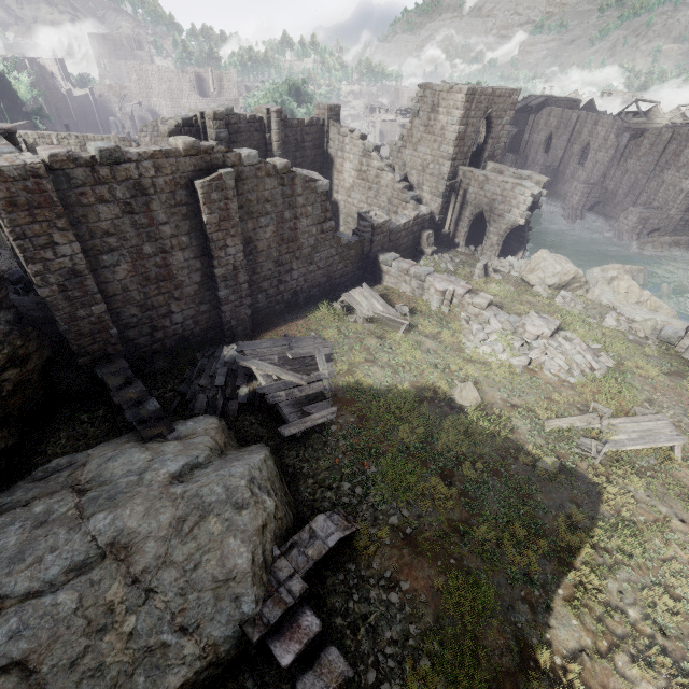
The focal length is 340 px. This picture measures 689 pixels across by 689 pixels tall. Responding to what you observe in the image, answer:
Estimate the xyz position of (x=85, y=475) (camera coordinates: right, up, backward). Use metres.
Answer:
(-6.17, -3.12, -8.21)

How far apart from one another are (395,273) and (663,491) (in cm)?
1395

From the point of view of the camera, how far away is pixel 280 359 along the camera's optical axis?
12.6 metres

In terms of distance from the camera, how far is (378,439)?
429 inches

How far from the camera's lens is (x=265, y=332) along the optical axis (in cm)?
1579

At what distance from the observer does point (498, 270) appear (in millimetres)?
22859

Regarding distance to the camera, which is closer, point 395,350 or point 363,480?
point 363,480

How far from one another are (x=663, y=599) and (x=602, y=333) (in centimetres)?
1192

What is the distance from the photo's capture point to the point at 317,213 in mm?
15758

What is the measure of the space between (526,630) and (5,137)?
19341 mm

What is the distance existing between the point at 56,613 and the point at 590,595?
10390 mm

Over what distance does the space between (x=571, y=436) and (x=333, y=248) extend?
508 inches

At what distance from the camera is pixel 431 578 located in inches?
305

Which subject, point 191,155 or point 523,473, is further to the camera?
point 191,155

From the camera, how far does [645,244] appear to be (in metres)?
33.9

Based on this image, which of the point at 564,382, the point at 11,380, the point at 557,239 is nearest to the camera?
the point at 11,380

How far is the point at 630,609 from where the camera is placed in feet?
24.0

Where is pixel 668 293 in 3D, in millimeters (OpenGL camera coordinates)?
(25120, 3971, -26750)

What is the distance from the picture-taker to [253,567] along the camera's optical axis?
22.2 ft

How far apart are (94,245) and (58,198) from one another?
1.57m

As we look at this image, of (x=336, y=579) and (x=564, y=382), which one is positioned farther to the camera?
(x=564, y=382)

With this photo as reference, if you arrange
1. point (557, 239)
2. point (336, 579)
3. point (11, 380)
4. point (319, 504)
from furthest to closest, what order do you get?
point (557, 239)
point (11, 380)
point (319, 504)
point (336, 579)

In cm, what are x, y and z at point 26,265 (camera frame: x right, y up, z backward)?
(-840, 209, -910)
